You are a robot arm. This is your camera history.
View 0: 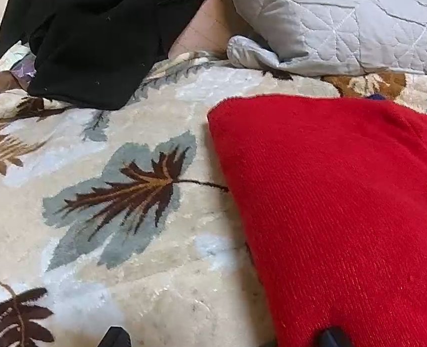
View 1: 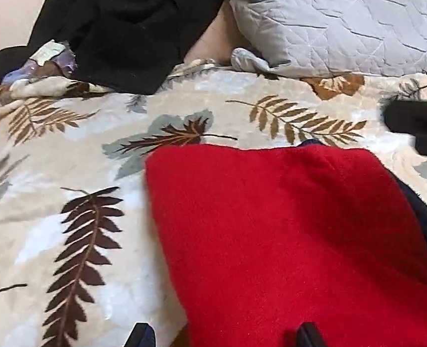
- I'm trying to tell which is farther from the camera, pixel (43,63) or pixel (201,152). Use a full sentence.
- Comparing how far pixel (43,63) and pixel (201,152) are from the camera, the farther is pixel (43,63).
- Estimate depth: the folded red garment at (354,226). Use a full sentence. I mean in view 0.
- The z-distance from the camera to the folded red garment at (354,226) is 13.1 cm.
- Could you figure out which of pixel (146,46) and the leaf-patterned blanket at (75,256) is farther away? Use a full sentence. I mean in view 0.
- Measured from the camera, the farther of pixel (146,46) and the leaf-patterned blanket at (75,256) is pixel (146,46).
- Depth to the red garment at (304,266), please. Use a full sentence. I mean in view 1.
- The depth of the red garment at (304,266) is 15.5 cm.
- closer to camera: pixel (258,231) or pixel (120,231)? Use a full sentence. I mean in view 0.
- Of pixel (258,231) and pixel (120,231), the one in front from the camera's view is pixel (258,231).
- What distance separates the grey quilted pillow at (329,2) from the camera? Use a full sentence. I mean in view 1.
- Looking through the camera, the grey quilted pillow at (329,2) is about 49.7 cm away.
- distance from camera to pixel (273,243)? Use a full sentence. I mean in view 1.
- Pixel (273,243) has a depth from the camera of 16.9 cm.
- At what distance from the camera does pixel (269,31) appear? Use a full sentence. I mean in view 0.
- Pixel (269,31) sits 36.2 cm from the camera.
